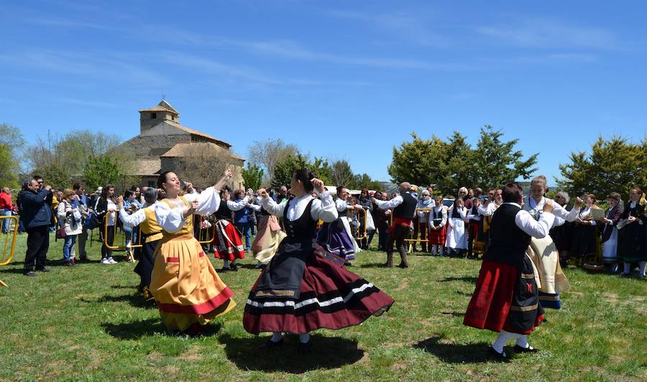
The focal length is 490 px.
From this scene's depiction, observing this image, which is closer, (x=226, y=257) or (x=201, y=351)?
(x=201, y=351)

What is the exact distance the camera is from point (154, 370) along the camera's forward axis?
4.96 m

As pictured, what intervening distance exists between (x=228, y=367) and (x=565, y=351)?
12.3 feet

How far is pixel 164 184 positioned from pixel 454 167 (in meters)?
37.6

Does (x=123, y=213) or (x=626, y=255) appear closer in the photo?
(x=123, y=213)

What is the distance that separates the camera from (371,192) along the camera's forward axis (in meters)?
17.8

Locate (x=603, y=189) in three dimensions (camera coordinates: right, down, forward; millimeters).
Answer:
(19910, -77, 34781)

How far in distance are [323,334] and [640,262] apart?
829 cm

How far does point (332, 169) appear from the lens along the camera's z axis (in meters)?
62.3

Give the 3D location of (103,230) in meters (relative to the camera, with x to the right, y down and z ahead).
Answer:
(-6.03, 1.09, 13.39)

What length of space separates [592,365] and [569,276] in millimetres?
5706

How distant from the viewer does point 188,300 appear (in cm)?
571

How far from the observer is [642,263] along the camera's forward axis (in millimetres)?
10609

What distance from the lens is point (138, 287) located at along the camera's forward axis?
351 inches

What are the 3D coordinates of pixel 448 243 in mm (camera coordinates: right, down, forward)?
(3604, 1527, 14133)

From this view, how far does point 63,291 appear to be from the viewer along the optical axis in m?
8.69

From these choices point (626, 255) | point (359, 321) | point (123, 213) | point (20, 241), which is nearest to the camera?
point (359, 321)

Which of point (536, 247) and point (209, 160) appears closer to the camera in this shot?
point (536, 247)

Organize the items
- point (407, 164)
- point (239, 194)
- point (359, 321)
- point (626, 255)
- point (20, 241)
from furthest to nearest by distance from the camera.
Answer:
1. point (407, 164)
2. point (20, 241)
3. point (239, 194)
4. point (626, 255)
5. point (359, 321)

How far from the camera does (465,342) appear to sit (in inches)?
229

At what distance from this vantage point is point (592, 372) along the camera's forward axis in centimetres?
495

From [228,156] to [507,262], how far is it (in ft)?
198

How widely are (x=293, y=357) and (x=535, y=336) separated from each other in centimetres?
305
